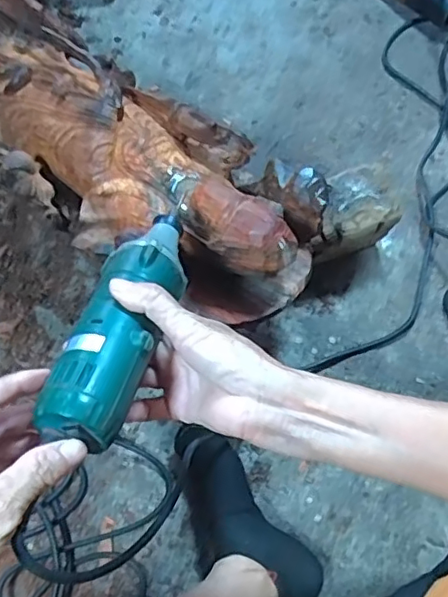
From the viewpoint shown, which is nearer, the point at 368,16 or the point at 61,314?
the point at 61,314

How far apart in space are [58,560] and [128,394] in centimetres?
35.7

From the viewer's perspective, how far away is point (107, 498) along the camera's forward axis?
2.144 feet

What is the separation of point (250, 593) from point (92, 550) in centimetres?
19.9

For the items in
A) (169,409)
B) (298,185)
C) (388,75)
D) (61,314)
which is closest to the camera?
(169,409)

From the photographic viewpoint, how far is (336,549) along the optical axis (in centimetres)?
61.8

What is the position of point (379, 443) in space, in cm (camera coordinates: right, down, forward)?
(9.7, 9.1, 35.7)

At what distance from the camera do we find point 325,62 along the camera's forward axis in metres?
0.839

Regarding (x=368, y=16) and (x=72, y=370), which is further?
(x=368, y=16)

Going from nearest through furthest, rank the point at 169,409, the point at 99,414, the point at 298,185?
the point at 99,414 → the point at 169,409 → the point at 298,185

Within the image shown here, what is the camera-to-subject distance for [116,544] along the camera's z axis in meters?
0.633

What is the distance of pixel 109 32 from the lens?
0.893 metres

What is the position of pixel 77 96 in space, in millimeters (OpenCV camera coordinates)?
(-136, -187, 573)

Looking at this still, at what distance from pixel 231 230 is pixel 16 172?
0.755 ft

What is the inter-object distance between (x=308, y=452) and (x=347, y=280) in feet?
1.326

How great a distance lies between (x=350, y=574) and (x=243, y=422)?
353 mm

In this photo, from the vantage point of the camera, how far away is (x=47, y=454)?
1.064 feet

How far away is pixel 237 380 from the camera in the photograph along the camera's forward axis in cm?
36.3

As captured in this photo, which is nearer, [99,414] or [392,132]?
[99,414]

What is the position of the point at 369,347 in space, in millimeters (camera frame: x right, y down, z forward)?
(176, 60, 699)

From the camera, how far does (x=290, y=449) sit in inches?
14.49

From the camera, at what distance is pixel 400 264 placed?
0.735 m

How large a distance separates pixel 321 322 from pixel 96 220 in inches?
11.87
